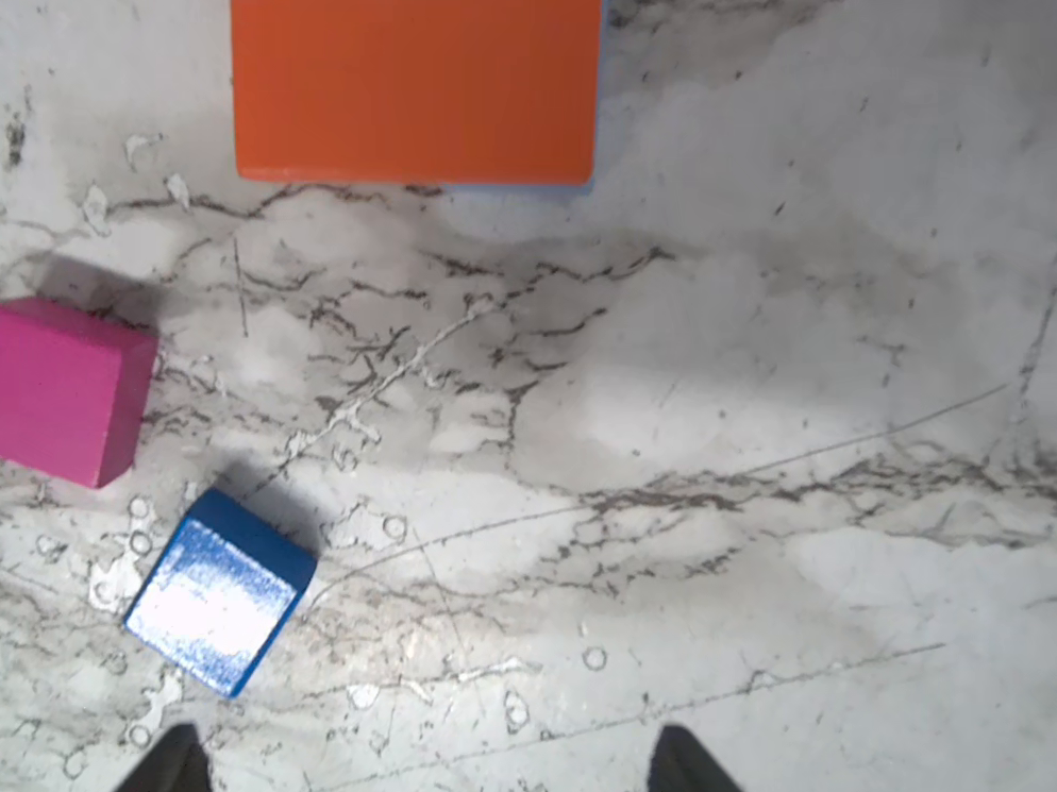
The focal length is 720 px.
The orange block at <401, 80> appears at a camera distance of 115mm.
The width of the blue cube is 29mm.
